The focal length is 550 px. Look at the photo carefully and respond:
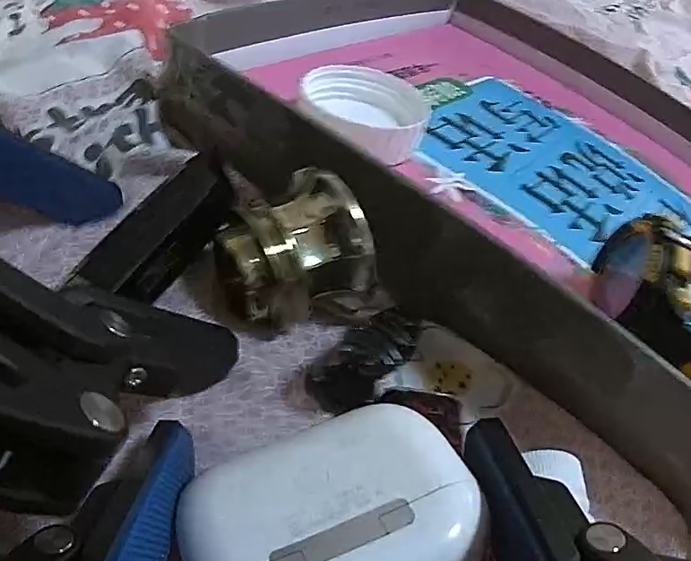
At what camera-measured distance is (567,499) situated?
8.5 cm

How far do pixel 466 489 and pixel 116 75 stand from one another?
204 mm

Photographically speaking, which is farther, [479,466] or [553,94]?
[553,94]

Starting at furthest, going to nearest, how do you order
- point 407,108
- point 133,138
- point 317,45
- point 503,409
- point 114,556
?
point 317,45 → point 407,108 → point 133,138 → point 503,409 → point 114,556

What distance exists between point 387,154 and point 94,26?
0.168m

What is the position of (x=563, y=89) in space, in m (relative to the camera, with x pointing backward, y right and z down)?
(-0.301, 0.132, -0.116)

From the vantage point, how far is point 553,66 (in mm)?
305

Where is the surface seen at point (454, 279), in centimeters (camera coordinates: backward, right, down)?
(-14.5, 2.9, 0.0)

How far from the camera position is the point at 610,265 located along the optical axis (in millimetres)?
153

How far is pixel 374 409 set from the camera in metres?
0.110

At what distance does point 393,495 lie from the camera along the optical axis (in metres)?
0.092

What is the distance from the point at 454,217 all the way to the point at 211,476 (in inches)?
3.29

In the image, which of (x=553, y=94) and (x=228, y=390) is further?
(x=553, y=94)

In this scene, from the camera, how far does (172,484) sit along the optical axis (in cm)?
9.9

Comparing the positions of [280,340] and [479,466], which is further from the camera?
[280,340]

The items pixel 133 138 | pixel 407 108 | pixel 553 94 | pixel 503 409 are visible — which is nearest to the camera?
pixel 503 409

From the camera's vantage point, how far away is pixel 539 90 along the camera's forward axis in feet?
0.948

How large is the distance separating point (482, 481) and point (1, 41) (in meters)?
0.286

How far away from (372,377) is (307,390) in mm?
17

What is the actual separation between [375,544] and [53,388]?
0.058 meters

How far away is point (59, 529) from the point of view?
74mm

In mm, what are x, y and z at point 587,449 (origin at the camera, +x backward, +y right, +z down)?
(-135, 66, 46)

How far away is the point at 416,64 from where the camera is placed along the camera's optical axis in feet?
0.902
